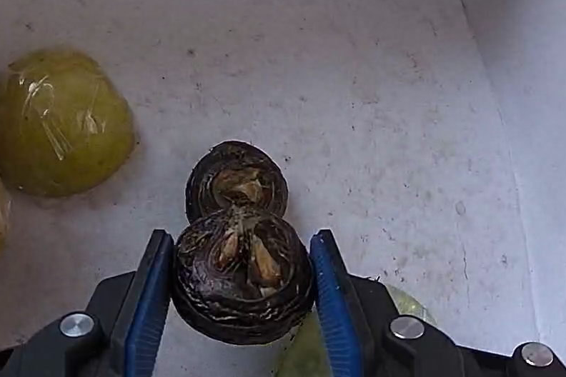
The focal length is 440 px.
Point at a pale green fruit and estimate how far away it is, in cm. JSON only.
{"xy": [57, 121], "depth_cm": 14.5}
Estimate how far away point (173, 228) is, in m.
0.166
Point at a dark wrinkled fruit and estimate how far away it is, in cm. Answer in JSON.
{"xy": [244, 275], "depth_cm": 10.3}
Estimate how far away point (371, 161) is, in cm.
18.6
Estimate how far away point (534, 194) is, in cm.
18.3
